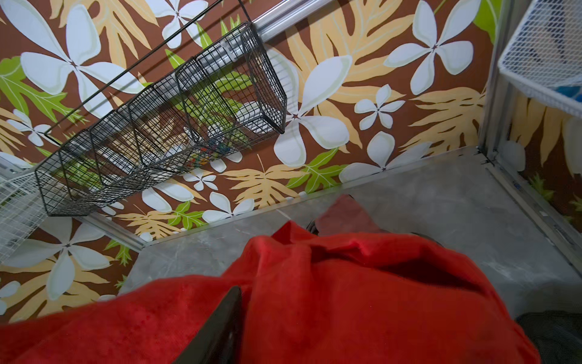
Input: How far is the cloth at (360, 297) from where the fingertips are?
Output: 32 mm.
